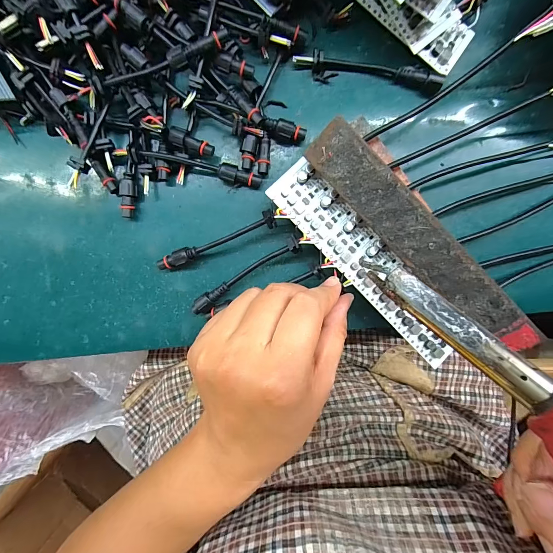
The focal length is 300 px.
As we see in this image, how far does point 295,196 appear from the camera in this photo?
0.209 meters

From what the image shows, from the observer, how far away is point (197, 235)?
23.4 cm

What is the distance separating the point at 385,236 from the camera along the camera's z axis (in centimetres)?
19.4

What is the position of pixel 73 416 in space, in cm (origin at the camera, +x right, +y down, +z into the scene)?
(-38.2, 26.4, 55.8)

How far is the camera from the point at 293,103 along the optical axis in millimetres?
226

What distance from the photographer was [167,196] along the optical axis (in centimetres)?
23.6

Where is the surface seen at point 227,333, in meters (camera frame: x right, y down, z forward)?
(-0.026, 0.031, 0.162)

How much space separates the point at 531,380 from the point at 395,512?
0.130 metres

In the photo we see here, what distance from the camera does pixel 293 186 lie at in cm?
20.9

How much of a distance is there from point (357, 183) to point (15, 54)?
24.8 cm

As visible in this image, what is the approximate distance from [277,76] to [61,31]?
14.4 cm

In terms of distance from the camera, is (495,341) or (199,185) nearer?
(495,341)

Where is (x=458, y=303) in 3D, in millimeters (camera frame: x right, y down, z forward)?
(119, 18, 194)

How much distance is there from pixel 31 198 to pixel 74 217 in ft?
0.121

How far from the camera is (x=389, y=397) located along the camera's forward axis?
0.276 meters

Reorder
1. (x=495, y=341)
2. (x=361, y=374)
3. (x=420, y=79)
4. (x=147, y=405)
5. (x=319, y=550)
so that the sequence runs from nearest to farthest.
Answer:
(x=495, y=341) < (x=319, y=550) < (x=420, y=79) < (x=361, y=374) < (x=147, y=405)

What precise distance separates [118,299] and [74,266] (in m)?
0.043

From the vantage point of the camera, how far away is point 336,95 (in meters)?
0.225

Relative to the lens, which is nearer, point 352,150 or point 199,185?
point 352,150

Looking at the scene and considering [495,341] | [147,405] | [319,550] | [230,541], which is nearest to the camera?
[495,341]

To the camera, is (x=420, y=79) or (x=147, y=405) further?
(x=147, y=405)

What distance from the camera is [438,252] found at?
18.7 centimetres
